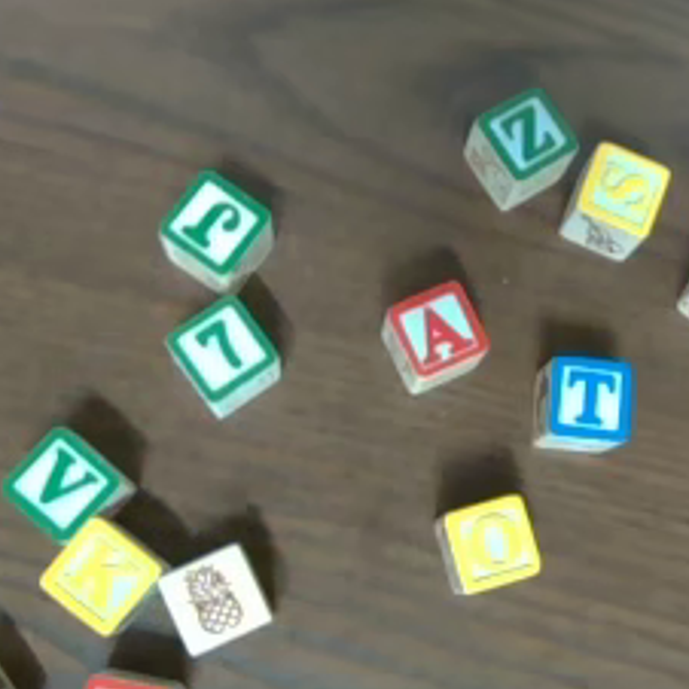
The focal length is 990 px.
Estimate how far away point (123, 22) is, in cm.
38.6
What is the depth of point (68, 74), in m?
0.381
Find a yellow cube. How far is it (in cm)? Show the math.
Position in the image: (99, 580)
Endpoints: (65, 546), (139, 605)
Span in the image = √((139 - 65)² + (605 - 546)²) = 95 px
True span ≈ 3.2 cm
Distance = focal length · true span / span in the image = 990 · 3.2 / 95 = 33.3 cm
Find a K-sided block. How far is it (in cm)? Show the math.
Position in the image: (214, 233)
Endpoints: (176, 204), (260, 264)
Span in the image = √((260 - 176)² + (264 - 204)²) = 103 px
True span ≈ 3.6 cm
Distance = focal length · true span / span in the image = 990 · 3.6 / 103 = 34.6 cm
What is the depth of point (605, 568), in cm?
39.2
